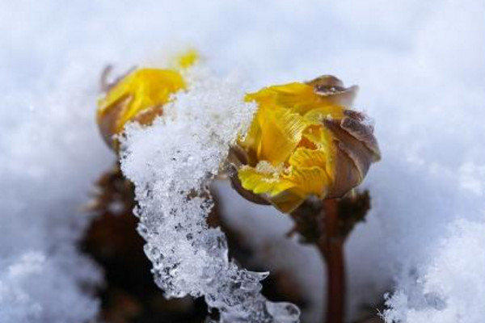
What's the depth of the yellow flower @ (304, 144) in this frame? A rough figure will do.
Answer: 21 centimetres
Find the distance between the surface at (260, 166) and the camera. A rough figure will do.
Answer: 21 centimetres
distance from the yellow flower @ (304, 144) to the surface at (428, 235)? A rough figure will do.
Answer: 3 centimetres
What's the z-distance of the surface at (200, 211) from the camera? A rough figure will do.
Answer: 21 centimetres
